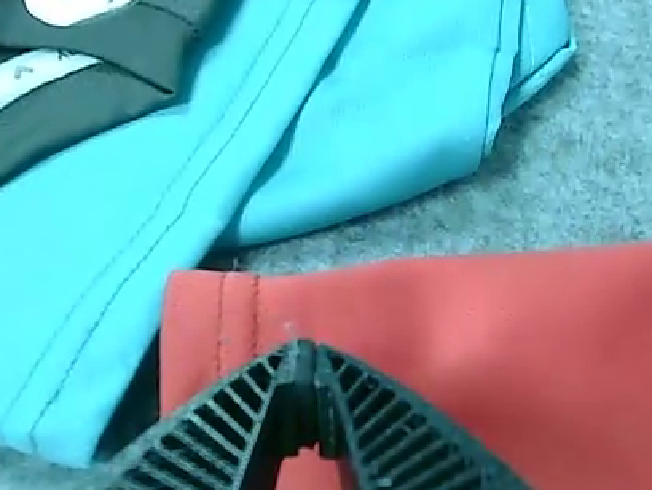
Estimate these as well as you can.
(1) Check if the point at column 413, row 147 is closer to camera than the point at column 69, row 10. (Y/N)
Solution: Y
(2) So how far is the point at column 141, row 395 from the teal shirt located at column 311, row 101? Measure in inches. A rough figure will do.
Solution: Approximately 3 inches
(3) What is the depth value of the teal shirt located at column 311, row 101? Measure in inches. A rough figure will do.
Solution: Approximately 7 inches
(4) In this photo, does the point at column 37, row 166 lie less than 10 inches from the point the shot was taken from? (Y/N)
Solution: Y
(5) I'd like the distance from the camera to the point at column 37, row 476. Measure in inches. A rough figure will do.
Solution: Approximately 6 inches
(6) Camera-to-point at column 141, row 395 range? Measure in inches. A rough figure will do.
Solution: Approximately 6 inches
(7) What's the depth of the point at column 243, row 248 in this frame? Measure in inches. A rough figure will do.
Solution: Approximately 7 inches
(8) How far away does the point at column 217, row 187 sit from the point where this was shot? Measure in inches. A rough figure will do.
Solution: Approximately 7 inches
